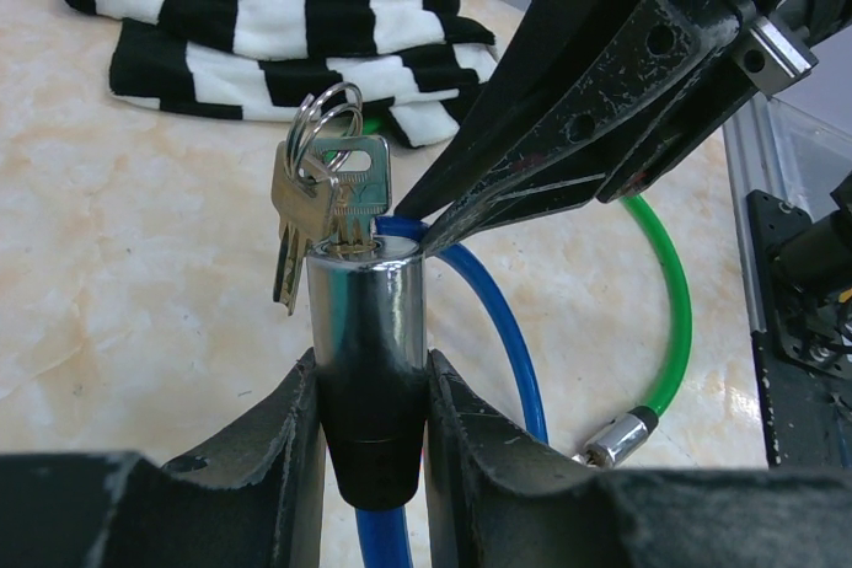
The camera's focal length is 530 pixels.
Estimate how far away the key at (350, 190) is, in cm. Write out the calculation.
Physical span ≈ 2.1 cm
Edges: (348, 137), (354, 245)
Span in the image = √((354 − 348)² + (245 − 137)²) = 108 px
Distance = focal length × physical span / span in the image = 530 × 2.1 / 108 = 10.3 cm
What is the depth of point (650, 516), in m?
0.031
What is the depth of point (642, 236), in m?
0.460
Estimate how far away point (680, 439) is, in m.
0.366
